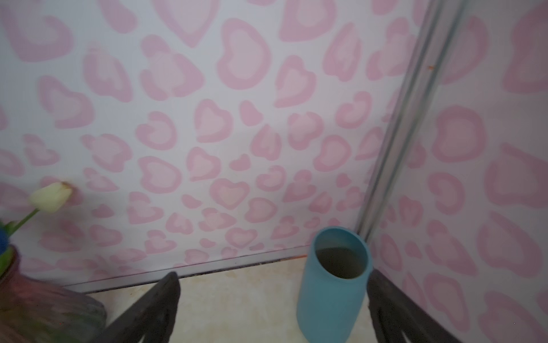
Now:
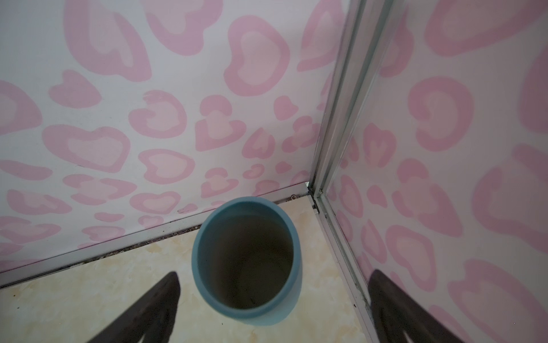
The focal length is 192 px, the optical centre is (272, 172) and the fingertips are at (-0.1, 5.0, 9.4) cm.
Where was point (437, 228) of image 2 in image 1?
[460, 270]
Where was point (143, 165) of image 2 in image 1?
[248, 207]
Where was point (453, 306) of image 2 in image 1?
[482, 336]
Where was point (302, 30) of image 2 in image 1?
[360, 140]
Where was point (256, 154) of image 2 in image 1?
[317, 209]
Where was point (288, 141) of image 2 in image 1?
[341, 202]
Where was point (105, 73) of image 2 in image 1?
[258, 156]
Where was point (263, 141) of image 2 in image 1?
[324, 200]
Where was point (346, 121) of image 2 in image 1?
[385, 193]
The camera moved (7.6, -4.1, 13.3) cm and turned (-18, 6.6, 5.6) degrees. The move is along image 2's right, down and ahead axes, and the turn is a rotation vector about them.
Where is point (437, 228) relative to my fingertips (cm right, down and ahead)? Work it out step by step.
Match in image 1: (460, 270)
Lens distortion: small, but non-square pixels can throw off triangulation
Estimated depth: about 19.1 cm
Right of the camera: about 16.5 cm
Down from the camera: about 5.3 cm
Offset = (right, down, depth) - fingertips = (16.5, 5.3, 19.1) - (-0.1, 5.0, 9.4) = (16.6, 0.3, 9.7) cm
If I closed now, would that point be between the fingertips? no
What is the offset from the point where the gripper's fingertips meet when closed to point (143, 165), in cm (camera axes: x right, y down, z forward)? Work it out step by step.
Match in image 1: (248, 207)
Lens distortion: small
Without the rotation = (248, 207) rotated by (18, -6.6, -5.6) degrees = (226, 150)
Disparity in x = 226 - 143 = 83 px
Pixels from centre = 226 - 272 = -46 px
Depth = (focal length * move right - pixels from centre * move ahead) / disparity = (192 * 7.6 - (-46) * 13.3) / 83 = (1459.2 - (-611.8)) / 83 = 2071 / 83 = 25.0 cm
Right of the camera = (x - centre x) * depth / focal length = (143 - 272) * 25.0 / 192 = -16.8 cm
Down from the camera = (y - centre y) * depth / focal length = (165 - 172) * 25.0 / 192 = -0.9 cm
Offset = (right, down, depth) - fingertips = (-16.8, -0.9, 25.0) - (-0.1, 5.0, 9.4) = (-16.7, -5.9, 15.6) cm
If I closed now, would that point be between the fingertips? no
